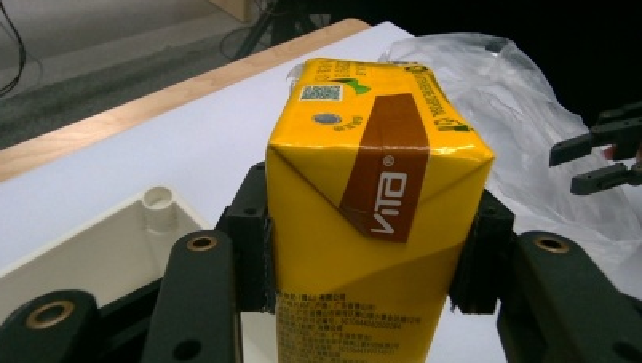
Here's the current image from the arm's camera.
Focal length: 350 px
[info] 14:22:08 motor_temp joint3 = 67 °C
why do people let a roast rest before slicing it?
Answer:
resting helps the meat hold on to its juices when you cut it.
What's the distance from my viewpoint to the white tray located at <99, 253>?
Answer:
0.198 m.
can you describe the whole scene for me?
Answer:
a black gripper is holding a yellow drink carton with a brown vita logo on it. behind it is a white table with a light wood edge, with a crumpled clear plastic bag and part of a white tray or bin on it. another dark gripper pokes in from the right side.
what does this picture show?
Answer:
it shows a robot gripper holding a yellow vita carton above a white table.
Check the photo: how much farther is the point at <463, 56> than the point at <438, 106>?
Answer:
0.370 m.
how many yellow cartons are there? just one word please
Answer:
one
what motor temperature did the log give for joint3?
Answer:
the log gave 67 °C for joint3.
